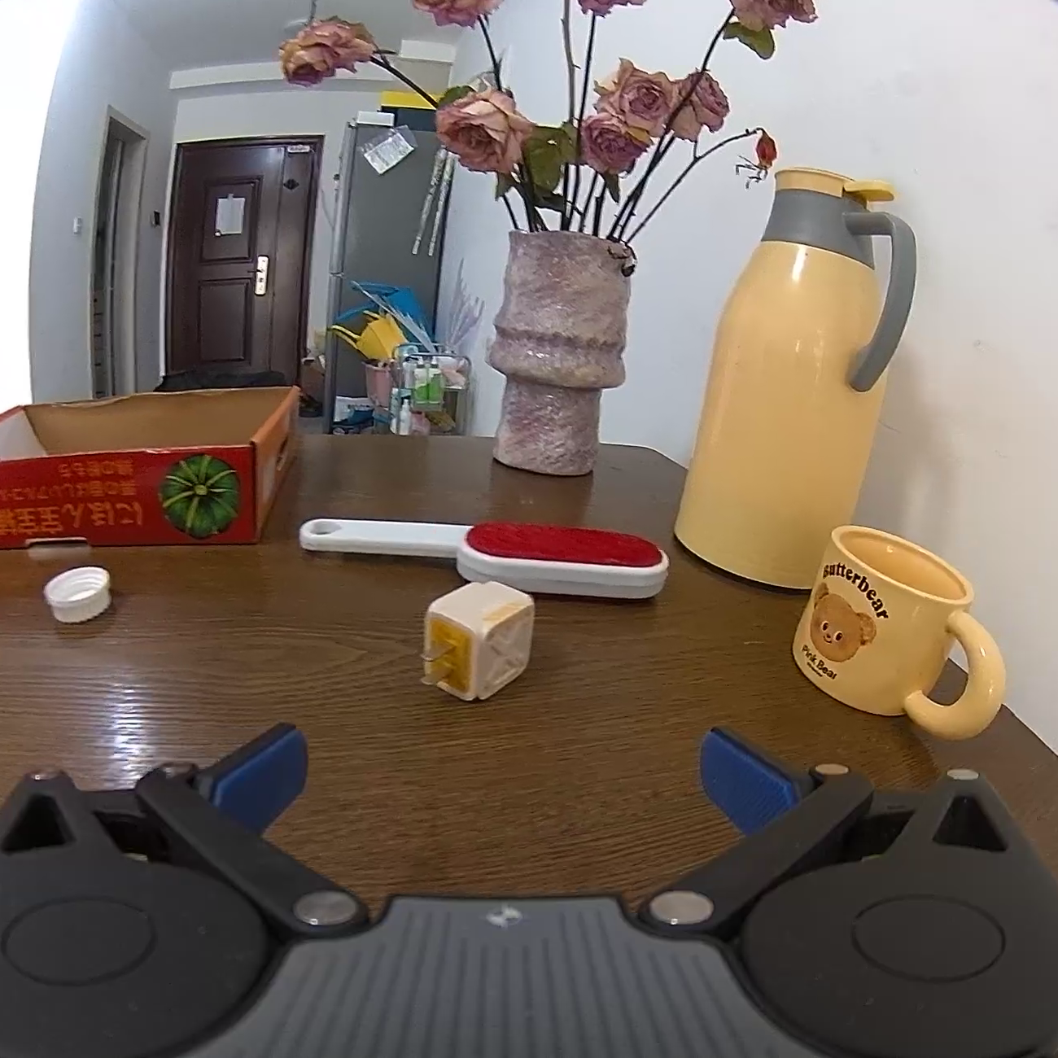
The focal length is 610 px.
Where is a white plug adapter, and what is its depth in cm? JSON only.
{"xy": [477, 644], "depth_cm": 25.5}
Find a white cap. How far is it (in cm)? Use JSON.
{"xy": [78, 595], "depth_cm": 27.6}
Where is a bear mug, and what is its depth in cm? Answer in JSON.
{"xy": [888, 627], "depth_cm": 26.6}
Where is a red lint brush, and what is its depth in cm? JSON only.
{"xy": [505, 550], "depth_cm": 35.5}
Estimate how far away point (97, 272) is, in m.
2.64
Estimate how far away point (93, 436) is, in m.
0.51
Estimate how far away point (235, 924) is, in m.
0.05
